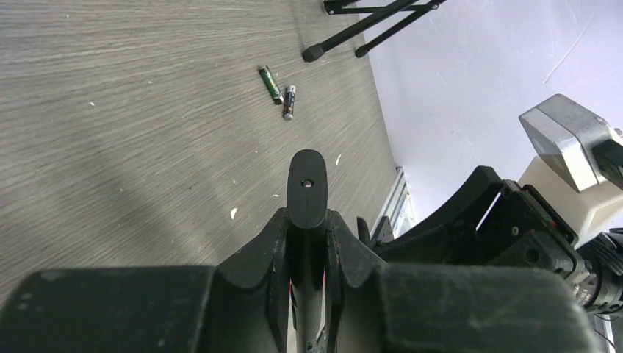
<question>please estimate depth for the surface at 448,159</question>
<answer>724 mm</answer>
<question>What is the depth value of the surface at 296,223?</question>
<answer>106 mm</answer>
<question>please estimate depth for the surface at 239,95</question>
<answer>300 mm</answer>
<question>Could you work out the distance between the surface at 448,159 and the surface at 455,59?</question>
<answer>216 mm</answer>
<question>Is distance camera to the surface at 214,217 smaller than 600 mm? True or false?</question>
<answer>True</answer>
<question>Where along the depth axis is the surface at 513,145, counting from the camera?</question>
<answer>660 mm</answer>
<question>Can you measure the surface at 513,145 to the surface at 214,217?</question>
<answer>652 mm</answer>
